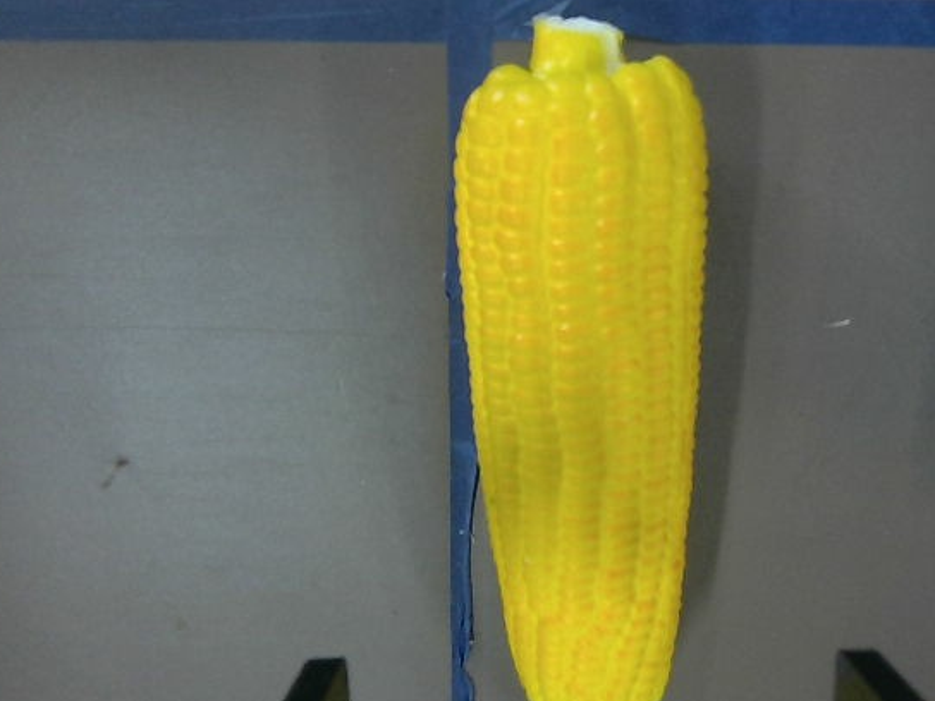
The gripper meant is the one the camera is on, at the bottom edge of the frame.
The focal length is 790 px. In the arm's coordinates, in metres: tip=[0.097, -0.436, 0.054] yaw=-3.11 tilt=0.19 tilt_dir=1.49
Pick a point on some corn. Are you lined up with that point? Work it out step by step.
Corn: at (580, 150)
Going straight down, the gripper lands at: (584, 628)
Error right in the image ≈ -0.002 m
Error up in the image ≈ 0.102 m
Image right, in the arm's axes = (cos(yaw), sin(yaw)) = (cos(-3.11), sin(-3.11)) = (-1.000, -0.032)
Image up, in the arm's axes = (-sin(yaw), cos(yaw)) = (0.032, -1.000)
Move = error right · image right + error up · image up = -0.002 · (-1.000, -0.032) + 0.102 · (0.032, -1.000) = (0.005, -0.102) m
Goal = tip + move = (0.097, -0.436) + (0.005, -0.102) = (0.102, -0.538) m
Length of the move = √(0.005² + (-0.102)²) = 0.102 m
Lined up (within 0.02 m)? 0.102 ≥ 0.02, so no
